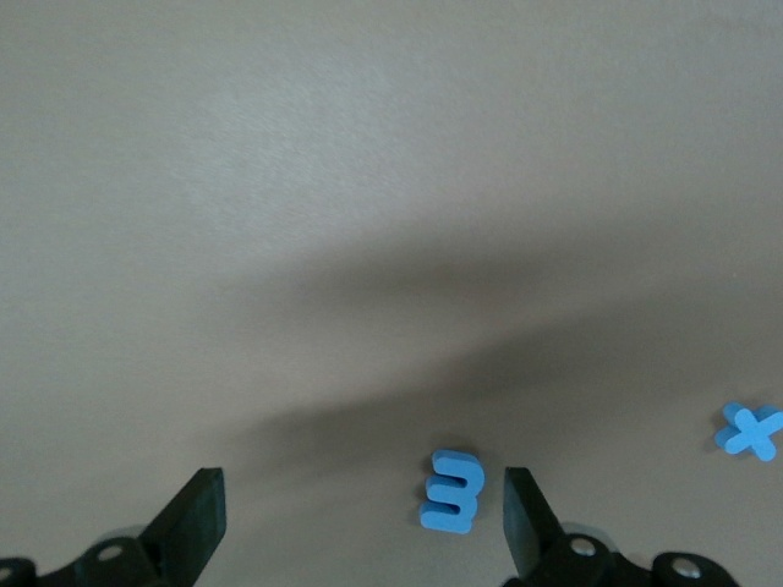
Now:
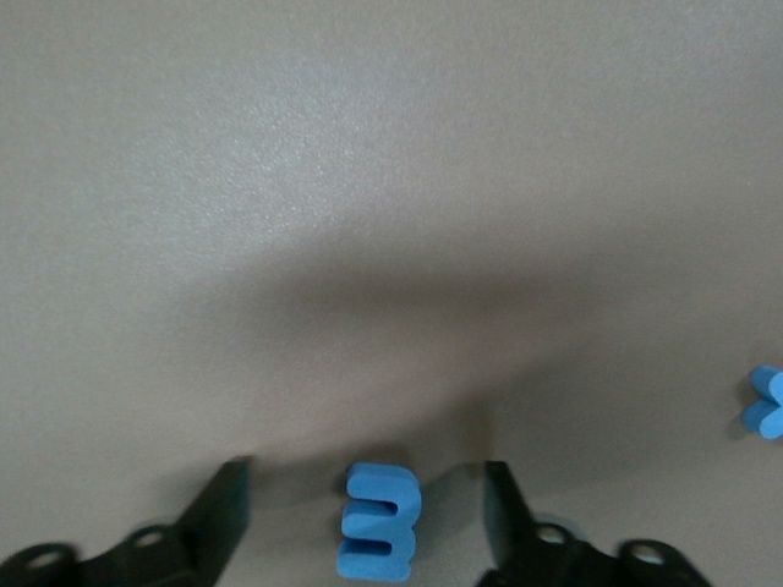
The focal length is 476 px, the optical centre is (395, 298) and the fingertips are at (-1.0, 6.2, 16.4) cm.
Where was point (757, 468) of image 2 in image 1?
[721, 474]
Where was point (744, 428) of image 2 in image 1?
[714, 445]
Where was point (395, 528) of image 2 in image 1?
[464, 496]
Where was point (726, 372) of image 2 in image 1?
[705, 404]
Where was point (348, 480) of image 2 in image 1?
[434, 461]
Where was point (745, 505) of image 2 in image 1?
[710, 499]
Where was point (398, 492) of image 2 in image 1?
[468, 471]
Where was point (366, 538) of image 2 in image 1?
[443, 502]
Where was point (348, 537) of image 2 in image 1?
[430, 500]
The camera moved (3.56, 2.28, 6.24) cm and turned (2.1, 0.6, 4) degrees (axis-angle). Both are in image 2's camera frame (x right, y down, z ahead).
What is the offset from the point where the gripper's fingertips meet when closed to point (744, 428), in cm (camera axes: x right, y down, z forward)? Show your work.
In image 1: (714, 445)
Lens distortion: small, but the point shifts too little to triangulate reliably
Depth ≈ 15.8 cm
Right of the camera = (x - centre x) * depth / focal length = (744 - 395) * 15.8 / 476 = 11.6 cm
Down from the camera = (y - centre y) * depth / focal length = (428 - 298) * 15.8 / 476 = 4.3 cm
Offset = (right, down, depth) - fingertips = (11.6, 4.3, 15.8) - (-1.0, 6.2, 16.4) = (12.6, -1.9, -0.6) cm
Would the fingertips close on that exact spot? no
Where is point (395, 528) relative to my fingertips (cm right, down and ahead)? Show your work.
In image 1: (464, 496)
Lens distortion: small
Without the rotation = (464, 496) rotated by (-2.1, -0.6, -4) degrees = (474, 511)
Disparity in x = 474 - 395 = 79 px
Pixels from centre = 474 - 395 = 79 px
Depth = (focal length * move right - pixels from centre * move ahead) / disparity = (476 * 3.56 - 79 * 6.24) / 79 = (1694.56 - 492.96) / 79 = 1201.6 / 79 = 15.2 cm
Right of the camera = (x - centre x) * depth / focal length = (395 - 395) * 15.2 / 476 = 0.0 cm
Down from the camera = (y - centre y) * depth / focal length = (528 - 298) * 15.2 / 476 = 7.3 cm
Offset = (right, down, depth) - fingertips = (0.0, 7.3, 15.2) - (-1.0, 6.2, 16.4) = (1.0, 1.1, -1.2) cm
Would the fingertips close on that exact spot? maybe
